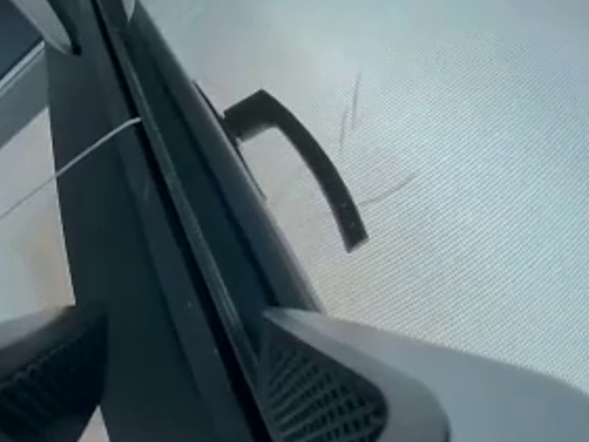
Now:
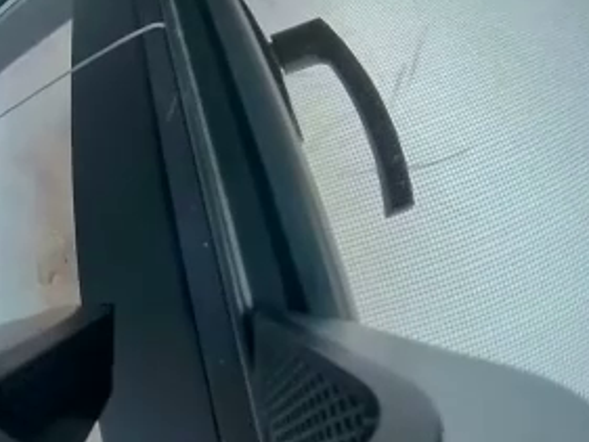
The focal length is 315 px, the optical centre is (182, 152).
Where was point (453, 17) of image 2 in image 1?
[382, 60]
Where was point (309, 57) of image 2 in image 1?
[259, 125]
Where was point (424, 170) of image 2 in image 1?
[375, 204]
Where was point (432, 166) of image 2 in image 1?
[382, 199]
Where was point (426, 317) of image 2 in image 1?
[405, 335]
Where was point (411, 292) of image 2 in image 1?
[386, 315]
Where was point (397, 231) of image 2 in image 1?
[359, 263]
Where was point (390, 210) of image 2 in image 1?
[350, 246]
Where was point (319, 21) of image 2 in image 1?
[263, 92]
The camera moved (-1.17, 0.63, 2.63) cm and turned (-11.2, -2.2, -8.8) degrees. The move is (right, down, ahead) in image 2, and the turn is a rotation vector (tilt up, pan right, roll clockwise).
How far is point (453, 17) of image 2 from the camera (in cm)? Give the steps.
In image 1: (382, 60)
Lens distortion: too large to triangulate
Depth ~ 16.7 cm
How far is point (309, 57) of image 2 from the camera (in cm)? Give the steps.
In image 1: (259, 125)
Lens distortion: too large to triangulate
Depth ~ 18.3 cm
